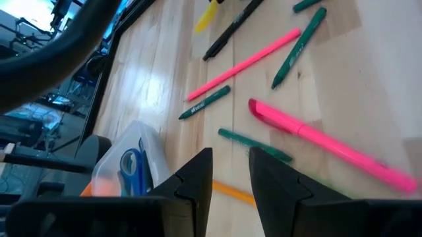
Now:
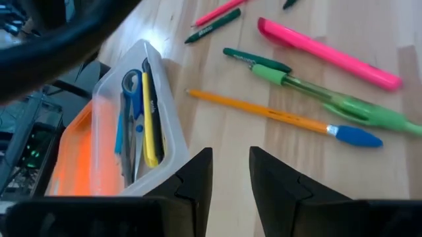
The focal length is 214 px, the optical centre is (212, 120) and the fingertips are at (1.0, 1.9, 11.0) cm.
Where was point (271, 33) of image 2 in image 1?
[264, 116]
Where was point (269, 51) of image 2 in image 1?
[265, 134]
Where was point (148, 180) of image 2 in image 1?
out of view
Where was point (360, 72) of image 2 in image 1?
[366, 168]
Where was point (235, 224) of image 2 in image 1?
out of view
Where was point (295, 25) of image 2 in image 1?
[286, 105]
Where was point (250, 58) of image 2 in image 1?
[247, 143]
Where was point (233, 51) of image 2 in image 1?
[229, 133]
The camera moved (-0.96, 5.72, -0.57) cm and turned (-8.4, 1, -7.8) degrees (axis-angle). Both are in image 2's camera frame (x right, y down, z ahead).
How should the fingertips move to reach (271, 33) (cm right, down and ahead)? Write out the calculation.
In image 1: (264, 116)
Lens distortion: small
Corrected for the turn = (264, 116) rotated by (8.4, -1, 7.8) degrees = (263, 91)
Disparity in y = 91 - 33 = 58 px
Pixels from centre = 91 - 120 = -29 px
Depth = (focal length * move down - pixels from centre * move ahead) / disparity = (214 * 5.72 - (-29) * (-0.57)) / 58 = (1224.08 - 16.53) / 58 = 1207.55 / 58 = 20.8 cm
Right of the camera = (x - centre x) * depth / focal length = (271 - 212) * 20.8 / 214 = 5.7 cm
Down from the camera = (y - centre y) * depth / focal length = (33 - 120) * 20.8 / 214 = -8.5 cm
Offset = (right, down, depth) - fingertips = (5.7, -8.5, 20.8) - (1.0, 1.9, 11.0) = (4.7, -10.4, 9.8) cm
If I closed now, would that point be between the fingertips? no
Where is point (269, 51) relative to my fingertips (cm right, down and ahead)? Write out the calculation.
In image 1: (265, 134)
Lens distortion: small
Corrected for the turn = (265, 134) rotated by (8.4, -1, 7.8) degrees = (261, 109)
Disparity in y = 109 - 51 = 58 px
Pixels from centre = 109 - 120 = -11 px
Depth = (focal length * move down - pixels from centre * move ahead) / disparity = (214 * 5.72 - (-11) * (-0.57)) / 58 = (1224.08 - 6.27) / 58 = 1217.81 / 58 = 21.0 cm
Right of the camera = (x - centre x) * depth / focal length = (269 - 212) * 21.0 / 214 = 5.6 cm
Down from the camera = (y - centre y) * depth / focal length = (51 - 120) * 21.0 / 214 = -6.8 cm
Offset = (right, down, depth) - fingertips = (5.6, -6.8, 21.0) - (1.0, 1.9, 11.0) = (4.6, -8.7, 10.0) cm
If I closed now, would that point be between the fingertips? no
